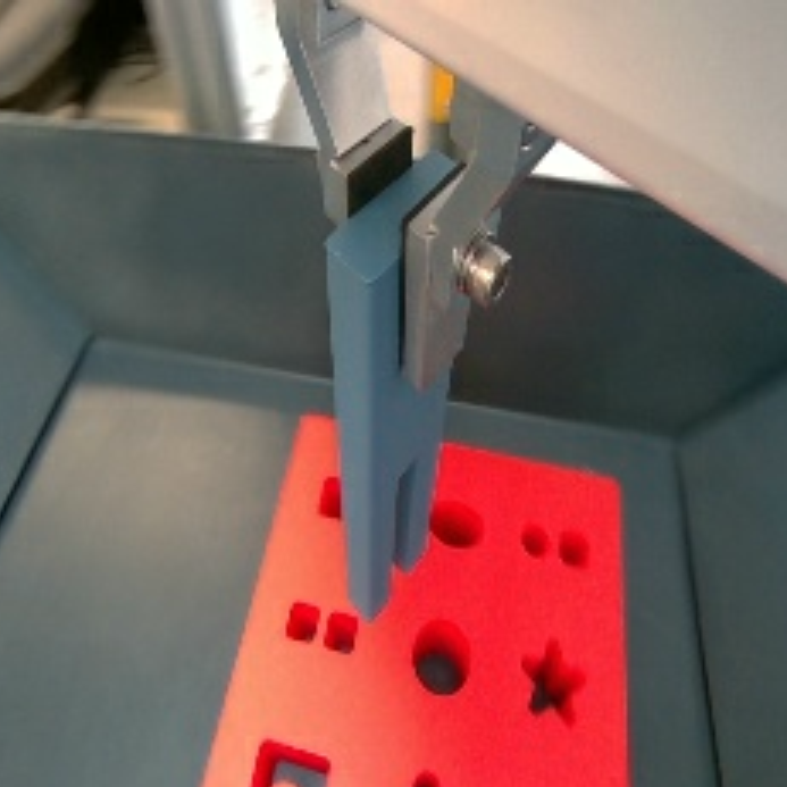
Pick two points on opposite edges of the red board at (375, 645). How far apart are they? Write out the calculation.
True span: about 22.8 cm
Endpoints: (243, 645), (621, 645)
Span in pixels = 621 - 243 = 378 px
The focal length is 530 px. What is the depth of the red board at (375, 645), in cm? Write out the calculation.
Distance from the camera = focal length * true span / span in pixels = 530 * 22.8 / 378 = 32.0 cm
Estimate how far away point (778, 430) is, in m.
0.368
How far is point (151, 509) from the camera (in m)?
0.422
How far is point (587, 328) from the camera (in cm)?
39.8
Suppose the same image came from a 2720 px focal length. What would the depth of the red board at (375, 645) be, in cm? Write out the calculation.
Distance from the camera = focal length * true span / span in pixels = 2720 * 22.8 / 378 = 164.1 cm
